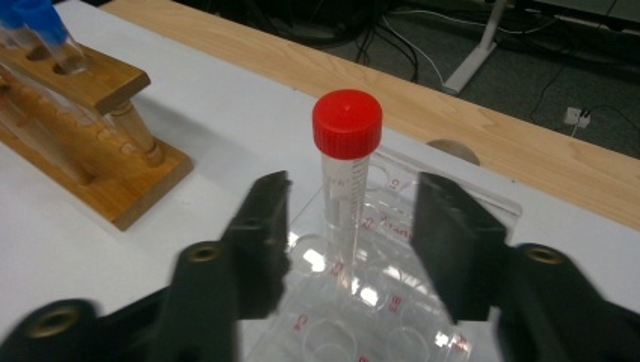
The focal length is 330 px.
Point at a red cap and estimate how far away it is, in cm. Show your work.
Pixel: (347, 110)
Endpoints: (347, 89), (347, 159)
Size in the image = 159 − 89 = 70 px
True size ≈ 2.1 cm
Distance from the camera = focal length × true size / size in the image = 330 × 2.1 / 70 = 9.9 cm
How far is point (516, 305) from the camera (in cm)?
6.2
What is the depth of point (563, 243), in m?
0.204
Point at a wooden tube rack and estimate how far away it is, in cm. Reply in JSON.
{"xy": [135, 166], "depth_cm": 23.7}
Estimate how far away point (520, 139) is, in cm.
28.8
